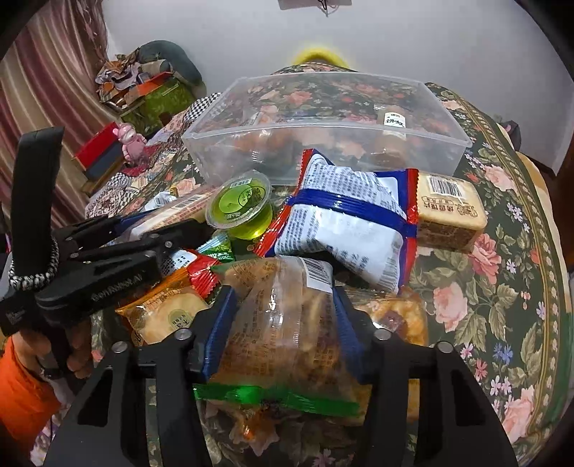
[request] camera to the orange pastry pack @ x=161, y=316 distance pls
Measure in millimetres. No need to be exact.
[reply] About 102 mm.
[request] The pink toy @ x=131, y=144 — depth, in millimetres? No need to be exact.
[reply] About 789 mm.
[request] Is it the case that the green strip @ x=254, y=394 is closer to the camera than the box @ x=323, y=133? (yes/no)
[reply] Yes.
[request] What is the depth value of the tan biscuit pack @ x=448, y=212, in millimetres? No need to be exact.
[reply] About 127 mm.
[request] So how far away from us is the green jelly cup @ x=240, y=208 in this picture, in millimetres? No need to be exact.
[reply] About 161 mm.
